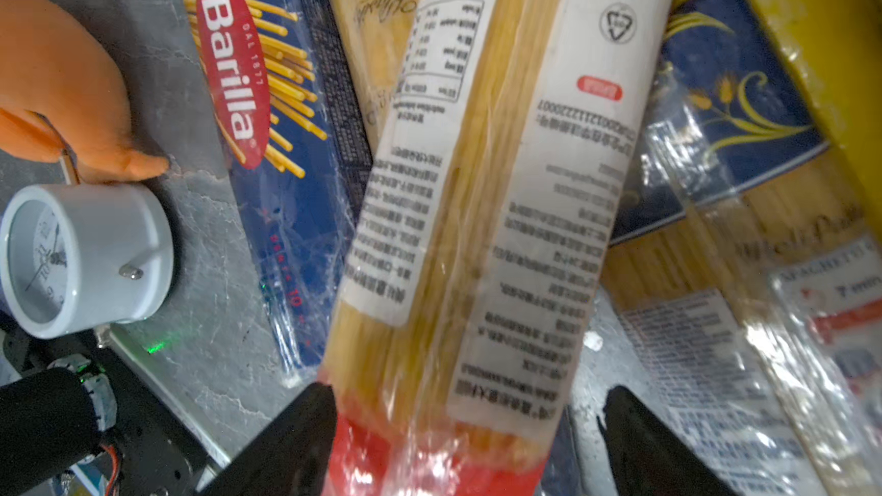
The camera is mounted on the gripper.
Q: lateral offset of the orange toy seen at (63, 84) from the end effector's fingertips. left by 22.4 centimeters
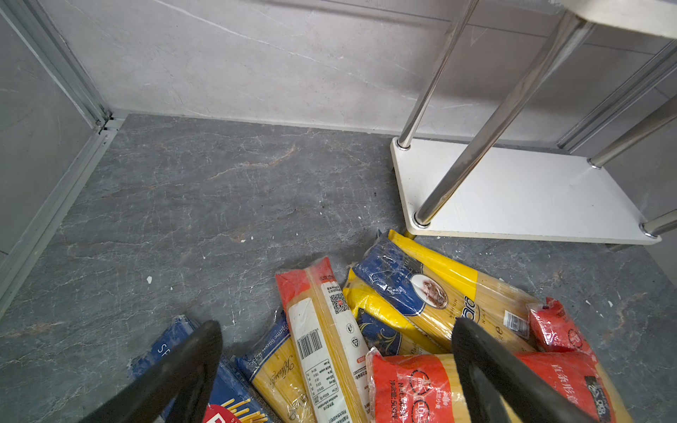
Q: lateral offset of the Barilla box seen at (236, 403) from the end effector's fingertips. left by 10.5 centimeters
